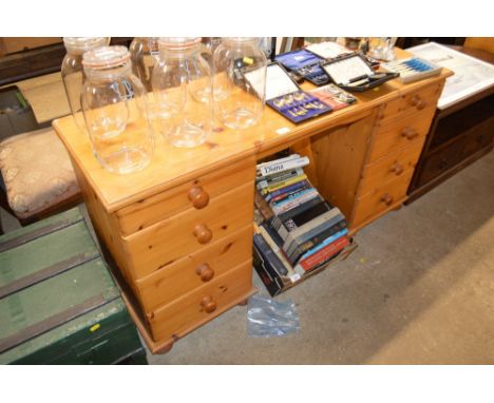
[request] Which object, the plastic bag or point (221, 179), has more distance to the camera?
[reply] The plastic bag is deeper.
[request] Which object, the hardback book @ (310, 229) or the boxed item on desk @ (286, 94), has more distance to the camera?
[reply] The hardback book is deeper.
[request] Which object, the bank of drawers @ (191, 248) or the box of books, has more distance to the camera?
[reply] The box of books is deeper.
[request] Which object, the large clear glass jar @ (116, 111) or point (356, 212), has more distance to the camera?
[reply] Point (356, 212) is deeper.
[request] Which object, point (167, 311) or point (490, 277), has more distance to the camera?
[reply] Point (490, 277) is deeper.
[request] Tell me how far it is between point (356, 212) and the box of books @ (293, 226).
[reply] Close to 0.31 metres.
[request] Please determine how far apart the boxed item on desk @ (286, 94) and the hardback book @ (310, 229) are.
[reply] About 0.56 metres.
